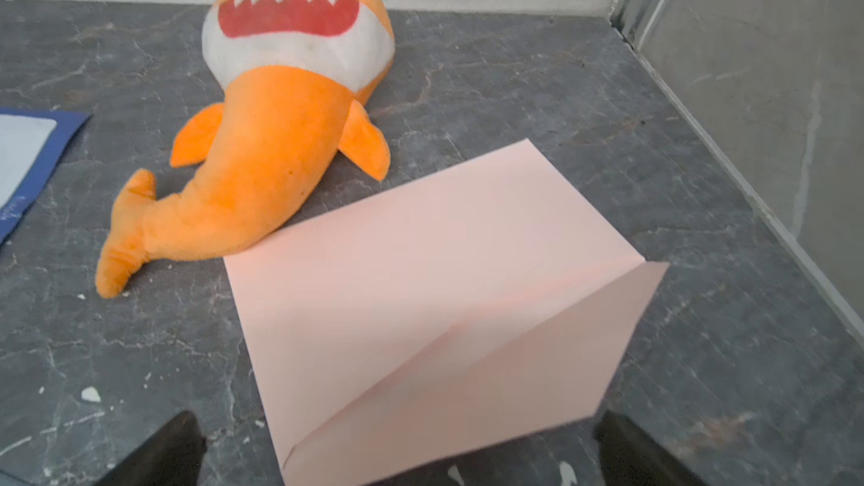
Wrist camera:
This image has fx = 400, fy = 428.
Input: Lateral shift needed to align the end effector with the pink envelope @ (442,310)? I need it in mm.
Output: Right: 17 mm.
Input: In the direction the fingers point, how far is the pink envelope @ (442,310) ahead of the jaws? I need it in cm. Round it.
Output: Approximately 10 cm.
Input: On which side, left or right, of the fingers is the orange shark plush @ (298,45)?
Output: Left.
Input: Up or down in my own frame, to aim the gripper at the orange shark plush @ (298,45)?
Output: Up.
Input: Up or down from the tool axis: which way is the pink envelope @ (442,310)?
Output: Down.
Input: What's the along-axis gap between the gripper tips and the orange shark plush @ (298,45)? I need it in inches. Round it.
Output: Approximately 6 in.
